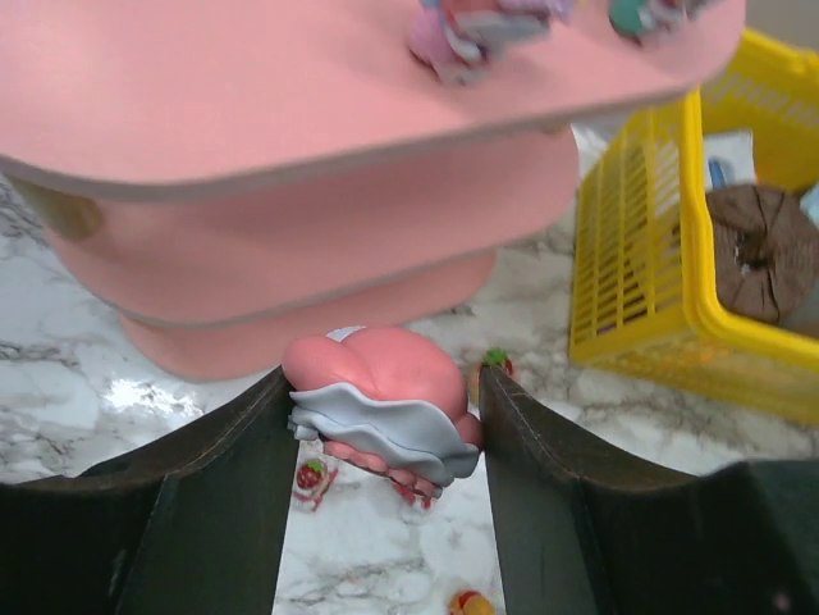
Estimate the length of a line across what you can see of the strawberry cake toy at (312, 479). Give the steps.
Actual size ≈ 3.9 cm
Opposite edges: (300, 501), (323, 462)
Size in pixels = sqrt((323 - 300)^2 + (501 - 462)^2) = 45 px
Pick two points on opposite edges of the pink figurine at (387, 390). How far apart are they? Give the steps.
Actual size ≈ 4.0 cm
Opposite edges: (355, 464), (413, 332)
Size in pixels = sqrt((413 - 355)^2 + (464 - 332)^2) = 144 px
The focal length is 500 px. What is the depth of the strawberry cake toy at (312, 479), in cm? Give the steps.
Distance from the camera = focal length * actual size / size in pixels = 500 * 3.9 / 45 = 43.3 cm
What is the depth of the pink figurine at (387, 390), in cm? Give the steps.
Distance from the camera = focal length * actual size / size in pixels = 500 * 4.0 / 144 = 13.9 cm
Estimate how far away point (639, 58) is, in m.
0.235
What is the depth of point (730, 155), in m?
0.520
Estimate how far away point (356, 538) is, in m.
0.468
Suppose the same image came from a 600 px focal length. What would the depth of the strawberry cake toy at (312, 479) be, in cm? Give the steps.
Distance from the camera = focal length * actual size / size in pixels = 600 * 3.9 / 45 = 52.0 cm
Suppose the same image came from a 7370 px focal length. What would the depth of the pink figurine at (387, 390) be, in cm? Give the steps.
Distance from the camera = focal length * actual size / size in pixels = 7370 * 4.0 / 144 = 204.7 cm
